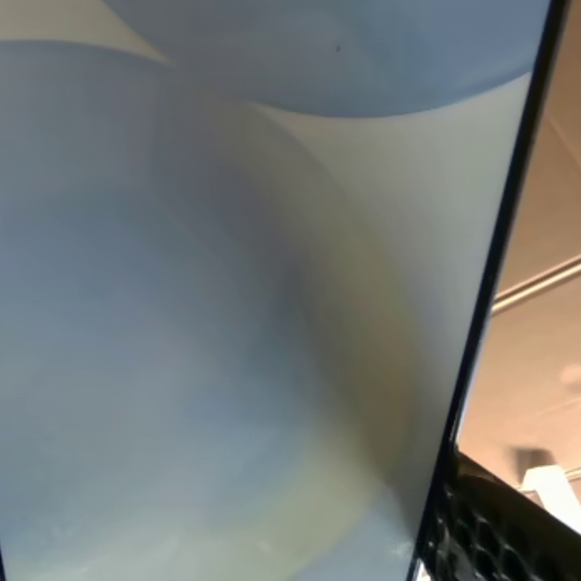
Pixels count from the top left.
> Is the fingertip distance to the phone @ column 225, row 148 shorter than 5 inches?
Yep.
